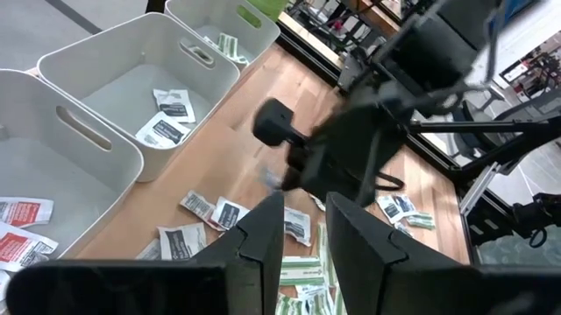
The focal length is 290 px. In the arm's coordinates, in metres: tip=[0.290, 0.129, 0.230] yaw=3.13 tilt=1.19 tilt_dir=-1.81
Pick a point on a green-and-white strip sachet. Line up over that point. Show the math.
Green-and-white strip sachet: at (301, 268)
Spot straight below the gripper: below the image
Error right in the image ≈ 0.138 m
Error up in the image ≈ 0.093 m
Image right, in the arm's axes = (cos(yaw), sin(yaw)) = (cos(3.13), sin(3.13)) = (-1.000, 0.012)
Image up, in the arm's axes = (-sin(yaw), cos(yaw)) = (-0.012, -1.000)
Move = error right · image right + error up · image up = 0.138 · (-1.000, 0.012) + 0.093 · (-0.012, -1.000) = (-0.139, -0.091) m
New position = tip + move = (0.290, 0.129) + (-0.139, -0.091) = (0.151, 0.038) m
Length of the move = √((-0.139)² + (-0.091)²) = 0.166 m
Lined up before the move (within 0.02 m)? 0.166 ≥ 0.02, so no
